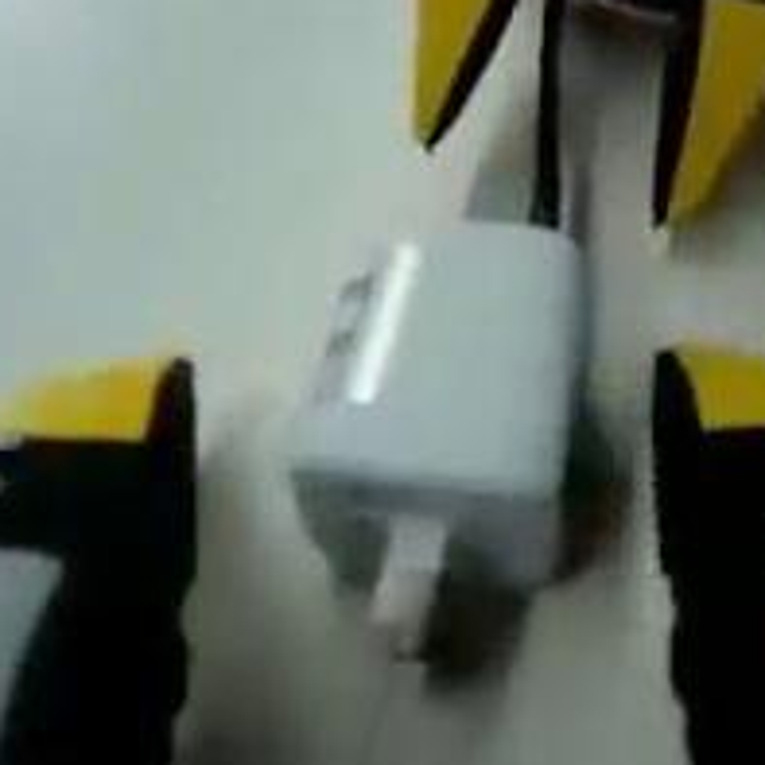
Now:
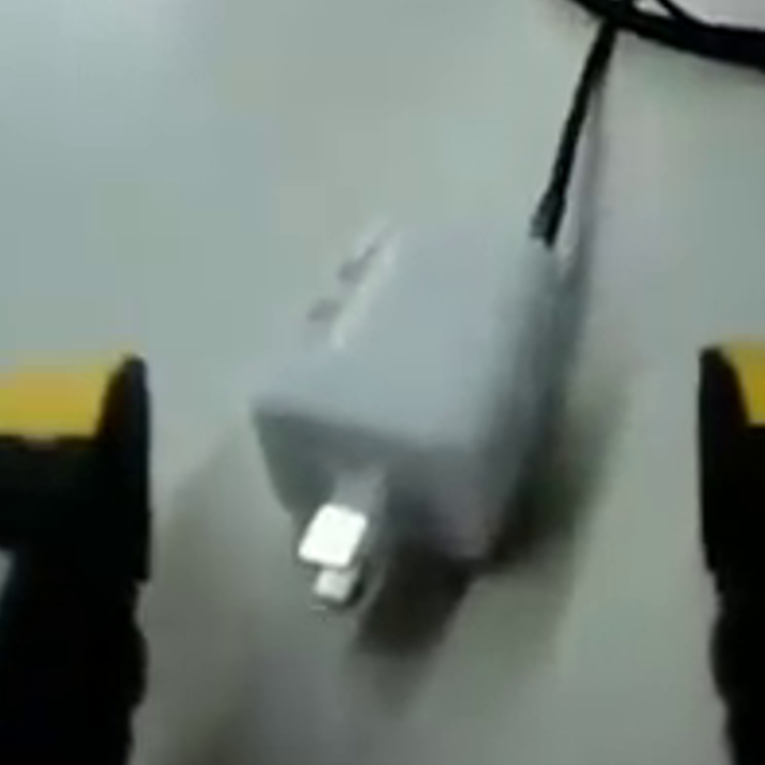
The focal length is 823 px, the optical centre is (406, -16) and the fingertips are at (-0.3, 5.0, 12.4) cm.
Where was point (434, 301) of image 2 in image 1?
[462, 331]
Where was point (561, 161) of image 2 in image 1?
[543, 137]
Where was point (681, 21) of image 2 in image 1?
out of view
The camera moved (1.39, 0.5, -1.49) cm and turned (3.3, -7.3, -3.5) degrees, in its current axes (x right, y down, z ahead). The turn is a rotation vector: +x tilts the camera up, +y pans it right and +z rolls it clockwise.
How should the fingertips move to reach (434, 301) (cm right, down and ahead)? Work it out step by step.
In image 1: (462, 331)
Lens distortion: significant, but it mostly cancels in the depth
With the camera's turn undone = (462, 331) rotated by (-3.3, 7.3, 3.5) degrees = (548, 400)
Parallax in x = 548 − 434 = 114 px
Pixels from centre = 548 − 406 = 142 px
Depth = (focal length × move right − pixels from centre × move ahead) / parallax = (823 × 1.39 − 142 × (-1.49)) / 114 = (1143.97 − (-211.58)) / 114 = 1355.55 / 114 = 11.9 cm
Right of the camera ≈ 0.4 cm
Down from the camera ≈ 4.8 cm
Offset = (right, down, depth) − fingertips = (0.4, 4.8, 11.9) − (-0.3, 5.0, 12.4) = (0.7, -0.2, -0.5) cm
Is that point where the fingertips would close? yes
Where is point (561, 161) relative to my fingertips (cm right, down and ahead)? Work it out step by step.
In image 1: (543, 137)
Lens distortion: small
With the camera's turn undone = (543, 137) rotated by (-3.3, 7.3, 3.5) degrees = (645, 204)
Parallax in x = 645 − 561 = 84 px
Pixels from centre = 645 − 406 = 239 px
Depth = (focal length × move right − pixels from centre × move ahead) / parallax = (823 × 1.39 − 239 × (-1.49)) / 84 = (1143.97 − (-356.11)) / 84 = 1500.08 / 84 = 17.9 cm
Right of the camera = (x − centre x) × depth / focal length = (561 − 406) × 17.9 / 823 = 3.4 cm
Down from the camera = (y − centre y) × depth / focal length = (161 − (-16)) × 17.9 / 823 = 3.8 cm
Offset = (right, down, depth) − fingertips = (3.4, 3.8, 17.9) − (-0.3, 5.0, 12.4) = (3.7, -1.2, 5.5) cm
Is that point where the fingertips would close? no
